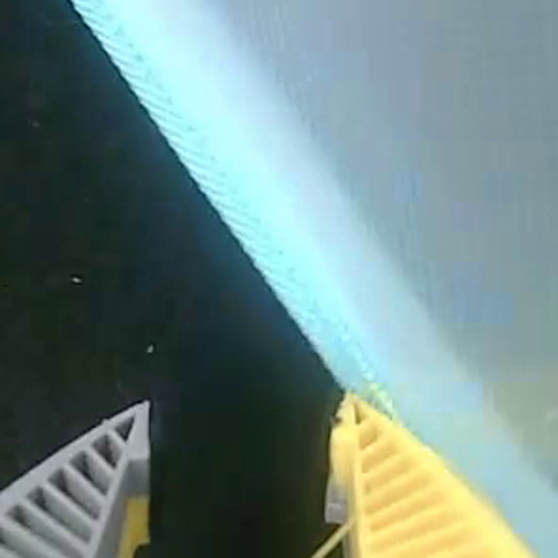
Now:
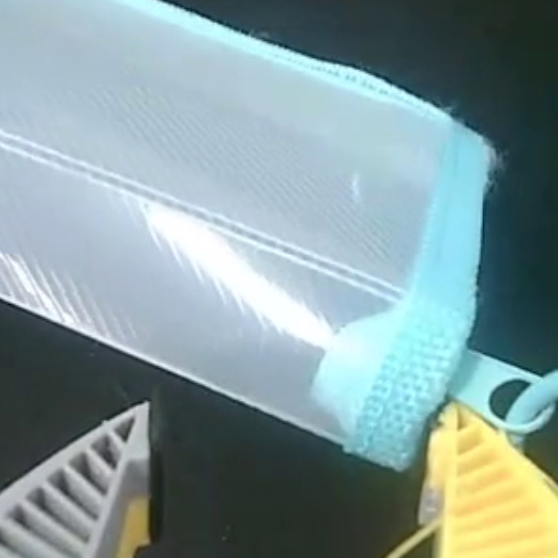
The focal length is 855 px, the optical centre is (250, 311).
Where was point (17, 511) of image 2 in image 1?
on the gripper
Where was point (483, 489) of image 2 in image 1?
on the gripper
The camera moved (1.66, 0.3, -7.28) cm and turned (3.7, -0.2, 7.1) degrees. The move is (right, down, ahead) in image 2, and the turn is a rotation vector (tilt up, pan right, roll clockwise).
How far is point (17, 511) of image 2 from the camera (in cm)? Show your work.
Match in image 1: it moves with the camera, so can't triangulate
Estimated depth ≈ 10.5 cm
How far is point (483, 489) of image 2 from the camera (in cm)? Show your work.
Match in image 1: it moves with the camera, so can't triangulate
Estimated depth ≈ 10.4 cm
